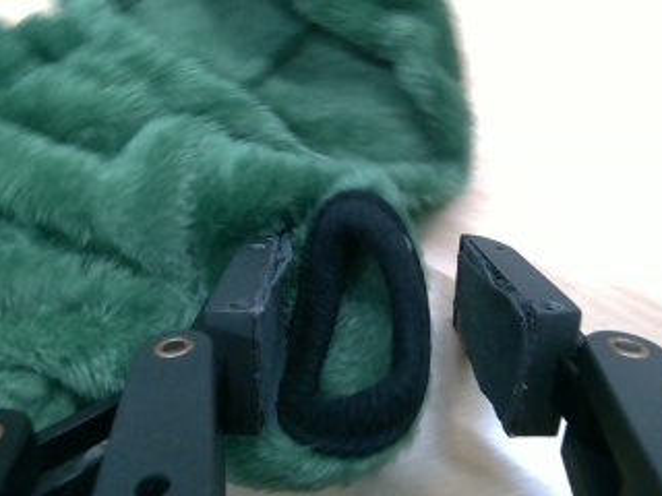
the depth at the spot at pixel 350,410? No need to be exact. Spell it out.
Eighty-seven millimetres.

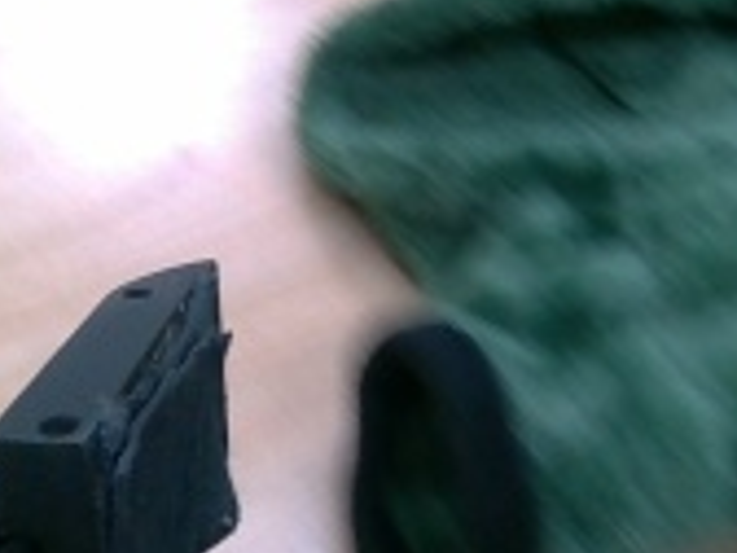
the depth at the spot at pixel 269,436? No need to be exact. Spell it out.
One hundred sixty-nine millimetres.

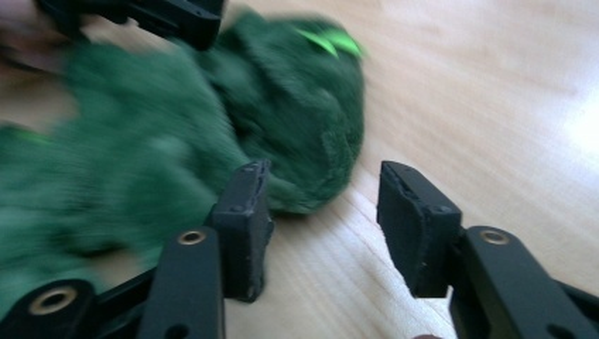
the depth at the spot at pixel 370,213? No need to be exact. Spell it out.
One hundred sixty-six millimetres.

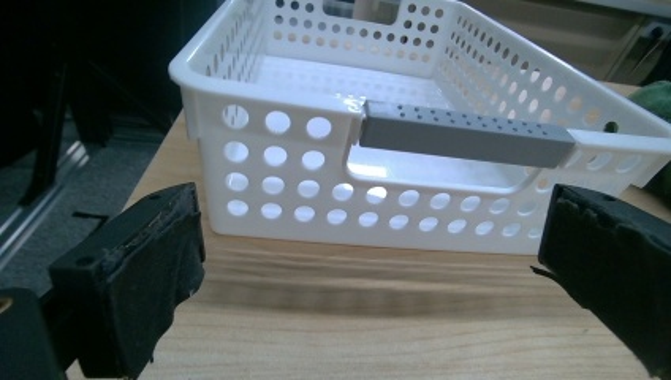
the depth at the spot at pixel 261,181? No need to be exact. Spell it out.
One hundred thirty-eight millimetres.

